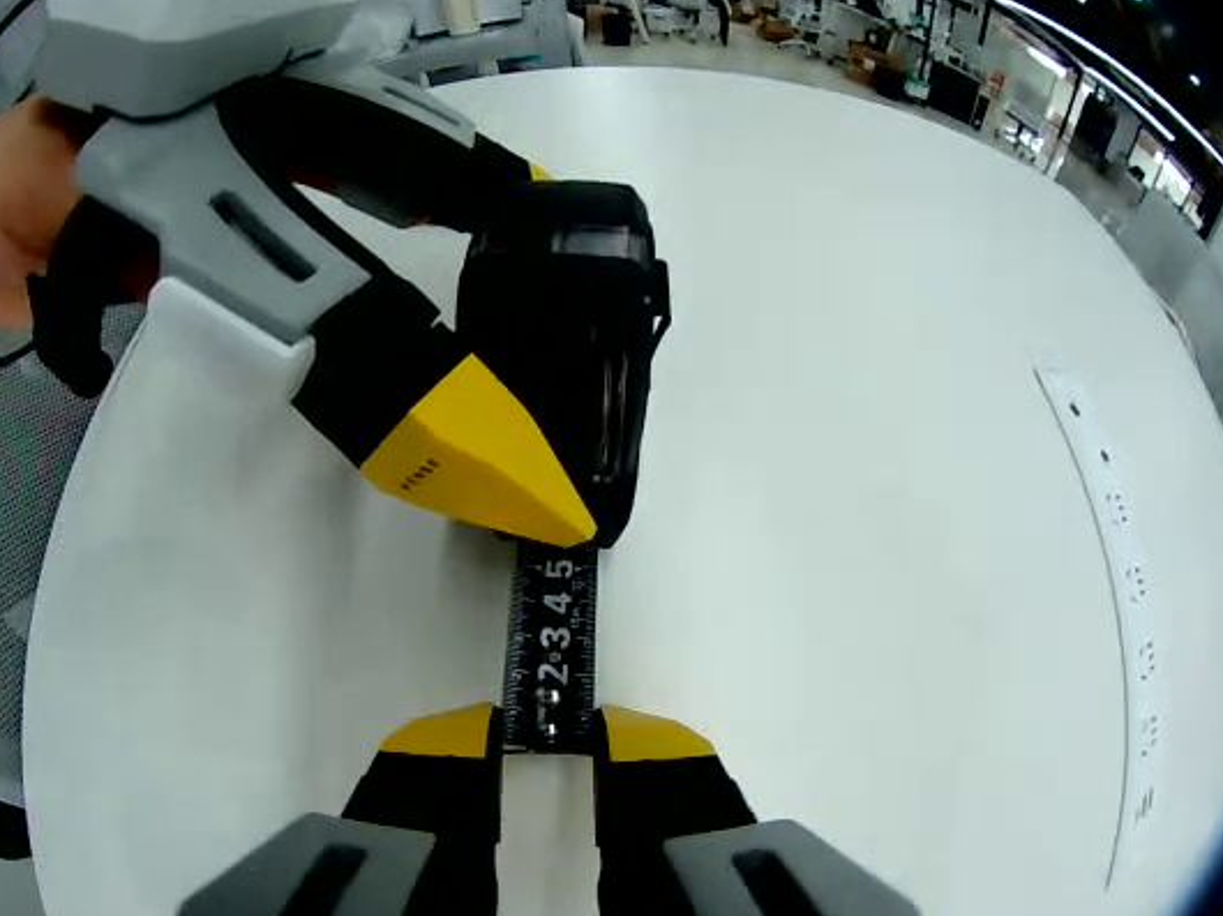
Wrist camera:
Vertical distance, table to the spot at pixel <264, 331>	101 mm
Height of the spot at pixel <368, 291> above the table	94 mm
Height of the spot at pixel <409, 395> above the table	84 mm
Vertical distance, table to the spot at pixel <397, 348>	87 mm
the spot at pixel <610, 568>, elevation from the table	0 mm
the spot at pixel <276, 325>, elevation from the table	101 mm
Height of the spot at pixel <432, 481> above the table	68 mm
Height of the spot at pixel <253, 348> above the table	100 mm
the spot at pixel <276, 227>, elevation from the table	109 mm
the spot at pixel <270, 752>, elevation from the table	0 mm
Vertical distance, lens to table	144 mm
